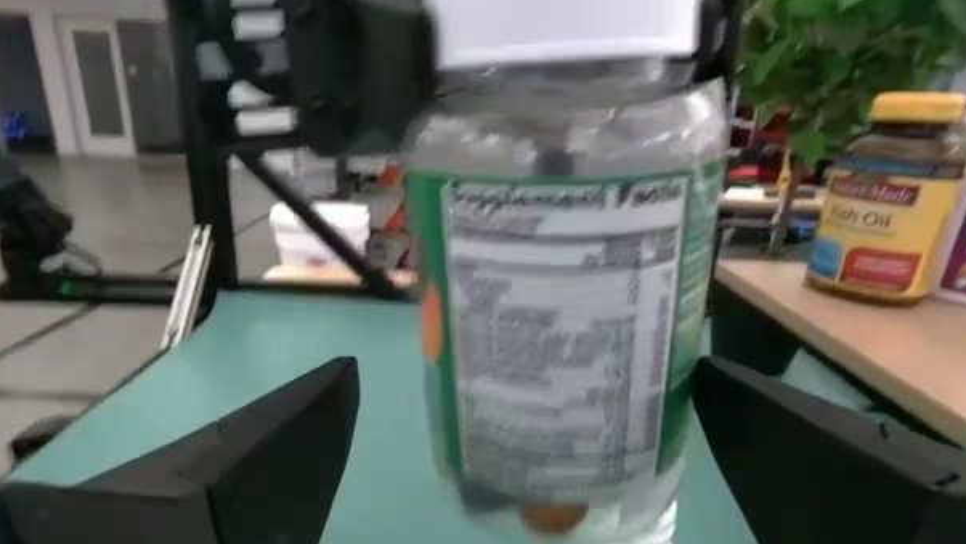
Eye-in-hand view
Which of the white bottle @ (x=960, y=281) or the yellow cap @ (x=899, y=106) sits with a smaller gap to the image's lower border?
The white bottle

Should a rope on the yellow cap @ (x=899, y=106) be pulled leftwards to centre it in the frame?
Yes

